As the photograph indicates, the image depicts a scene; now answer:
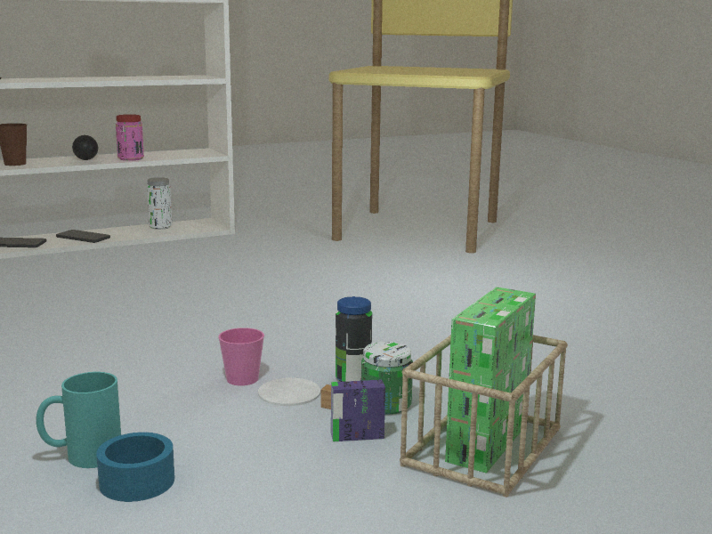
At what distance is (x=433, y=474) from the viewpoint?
1.151 metres

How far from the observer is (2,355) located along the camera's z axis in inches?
60.74

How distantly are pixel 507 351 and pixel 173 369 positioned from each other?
24.55 inches

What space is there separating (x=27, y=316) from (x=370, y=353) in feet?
2.686

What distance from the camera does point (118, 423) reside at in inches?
46.42

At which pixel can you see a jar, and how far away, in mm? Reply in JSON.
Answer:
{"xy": [351, 336], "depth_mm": 1409}

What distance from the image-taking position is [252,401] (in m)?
1.369

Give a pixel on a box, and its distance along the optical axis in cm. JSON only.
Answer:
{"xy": [488, 363], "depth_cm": 111.8}

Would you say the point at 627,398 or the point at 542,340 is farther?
the point at 627,398

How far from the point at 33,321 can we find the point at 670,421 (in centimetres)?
121.4

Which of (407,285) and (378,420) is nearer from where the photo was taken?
(378,420)

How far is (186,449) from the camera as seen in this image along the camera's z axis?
121.3 cm

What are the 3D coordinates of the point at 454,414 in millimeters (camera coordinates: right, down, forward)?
(134, 201, 1162)

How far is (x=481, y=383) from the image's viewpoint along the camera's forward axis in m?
1.130

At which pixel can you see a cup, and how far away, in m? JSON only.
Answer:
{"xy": [241, 355], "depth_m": 1.404}

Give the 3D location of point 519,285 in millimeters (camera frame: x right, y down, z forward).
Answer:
(384, 43, 1997)

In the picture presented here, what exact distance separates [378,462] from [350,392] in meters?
0.108

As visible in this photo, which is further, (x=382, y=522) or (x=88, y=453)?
(x=88, y=453)

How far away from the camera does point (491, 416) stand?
114.2cm

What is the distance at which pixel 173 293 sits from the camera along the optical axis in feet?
6.253
